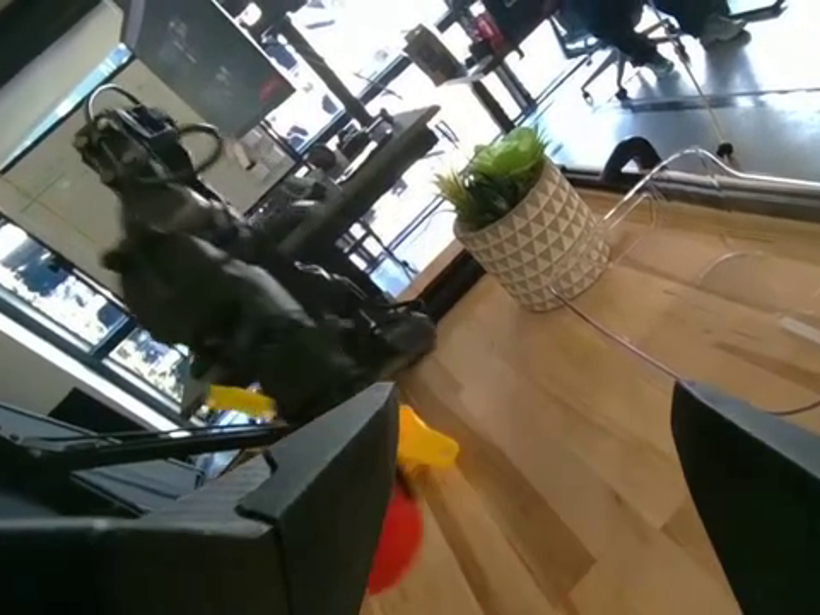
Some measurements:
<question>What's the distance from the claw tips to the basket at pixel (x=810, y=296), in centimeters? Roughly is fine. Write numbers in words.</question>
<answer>thirty-eight centimetres</answer>
